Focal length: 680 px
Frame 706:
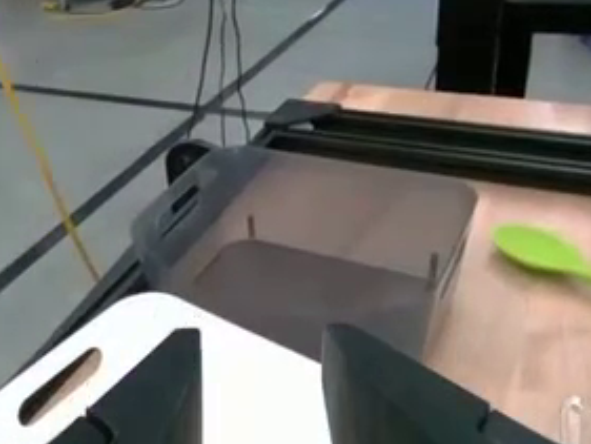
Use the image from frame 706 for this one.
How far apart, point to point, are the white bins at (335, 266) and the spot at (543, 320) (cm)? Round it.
14 cm

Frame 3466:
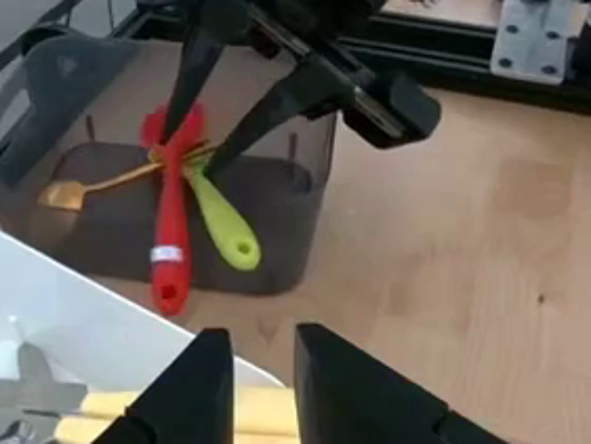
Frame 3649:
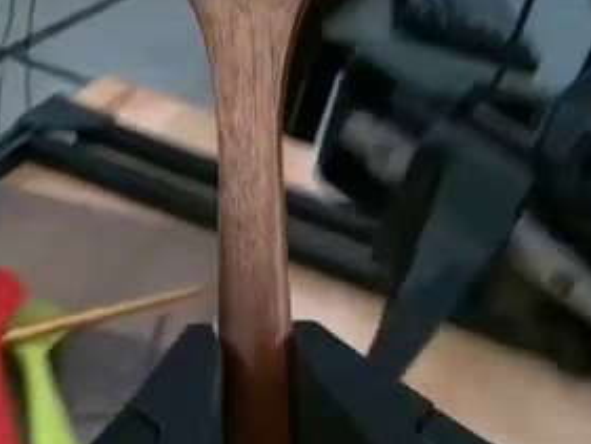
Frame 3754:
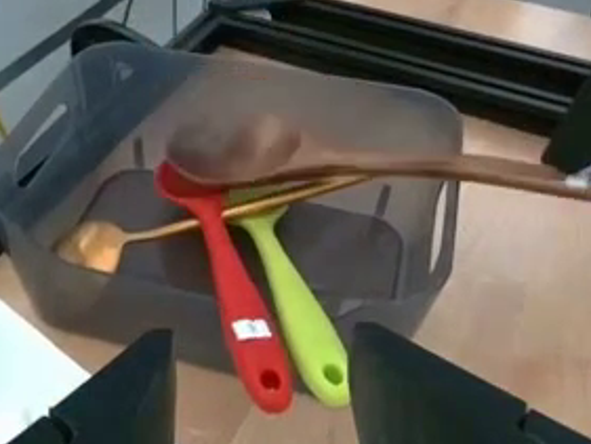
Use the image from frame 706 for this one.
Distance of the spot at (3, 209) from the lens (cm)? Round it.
216 cm

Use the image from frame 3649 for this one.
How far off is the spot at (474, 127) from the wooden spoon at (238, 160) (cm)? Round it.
10 cm

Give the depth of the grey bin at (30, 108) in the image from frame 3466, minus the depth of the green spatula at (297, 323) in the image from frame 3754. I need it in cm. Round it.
16 cm

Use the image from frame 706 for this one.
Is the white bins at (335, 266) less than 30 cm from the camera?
no

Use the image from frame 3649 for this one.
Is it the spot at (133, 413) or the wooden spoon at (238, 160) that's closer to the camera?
the spot at (133, 413)

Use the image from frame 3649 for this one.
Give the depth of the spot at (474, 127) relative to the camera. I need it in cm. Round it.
18 cm

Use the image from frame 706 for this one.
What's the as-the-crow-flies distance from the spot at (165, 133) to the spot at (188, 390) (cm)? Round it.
257 cm

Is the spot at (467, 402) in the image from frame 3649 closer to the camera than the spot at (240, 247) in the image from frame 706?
yes

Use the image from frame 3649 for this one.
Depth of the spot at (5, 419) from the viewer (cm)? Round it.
25 cm

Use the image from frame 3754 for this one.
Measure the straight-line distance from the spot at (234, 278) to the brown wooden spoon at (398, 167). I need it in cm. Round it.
9 cm

